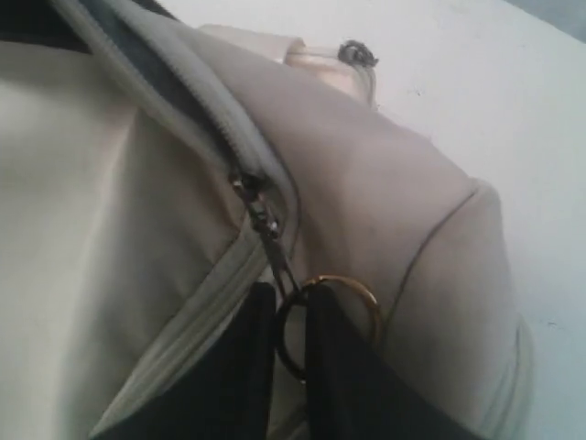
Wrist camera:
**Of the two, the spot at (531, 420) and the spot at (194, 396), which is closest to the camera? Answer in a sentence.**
It's the spot at (194, 396).

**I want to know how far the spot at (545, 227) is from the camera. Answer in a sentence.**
I'd say 32.6 cm.

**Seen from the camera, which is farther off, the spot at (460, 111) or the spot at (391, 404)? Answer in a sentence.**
My answer is the spot at (460, 111).

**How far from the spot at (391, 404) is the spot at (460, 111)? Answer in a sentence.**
I'd say 32.2 cm.

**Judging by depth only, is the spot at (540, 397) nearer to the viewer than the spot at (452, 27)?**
yep

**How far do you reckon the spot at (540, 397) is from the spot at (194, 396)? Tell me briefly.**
29.6 cm

